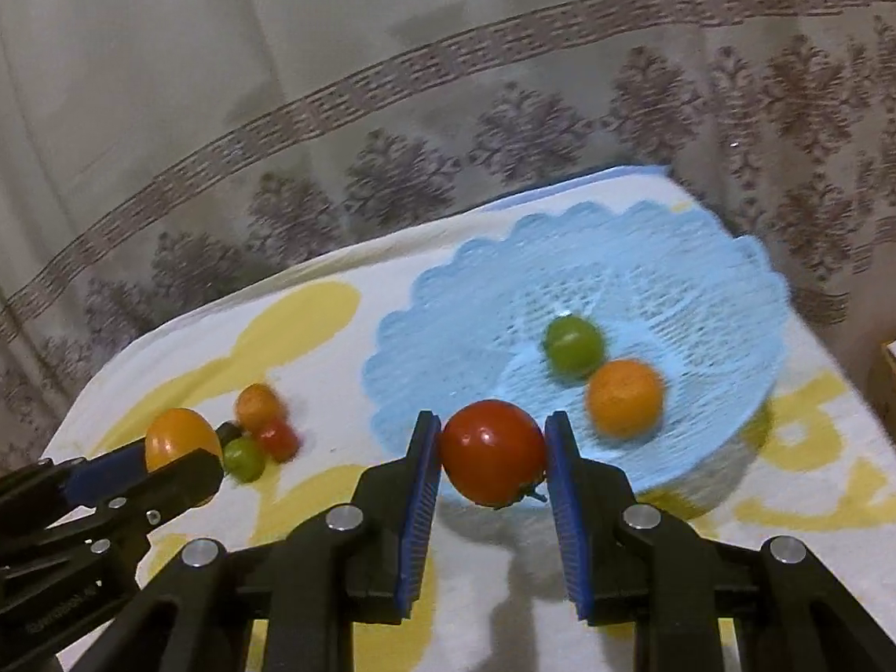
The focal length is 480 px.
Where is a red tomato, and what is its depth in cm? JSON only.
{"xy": [491, 445], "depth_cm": 11.2}
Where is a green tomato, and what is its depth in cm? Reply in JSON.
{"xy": [574, 346], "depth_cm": 24.9}
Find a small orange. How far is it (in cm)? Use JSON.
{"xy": [622, 392], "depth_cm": 20.9}
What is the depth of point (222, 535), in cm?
25.6
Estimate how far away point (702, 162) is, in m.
0.51
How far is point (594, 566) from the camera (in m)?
0.07
